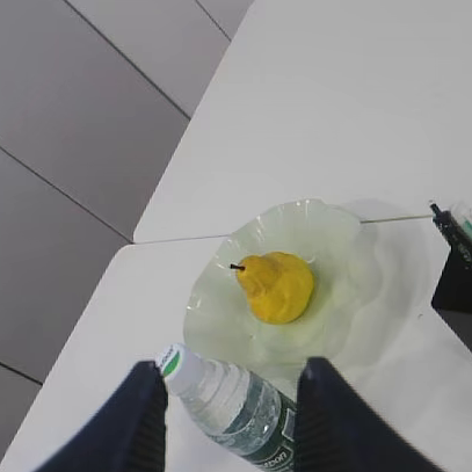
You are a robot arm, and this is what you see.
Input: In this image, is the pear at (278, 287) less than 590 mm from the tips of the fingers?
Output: yes
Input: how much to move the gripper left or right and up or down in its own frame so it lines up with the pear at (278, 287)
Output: 59 mm right and 185 mm down
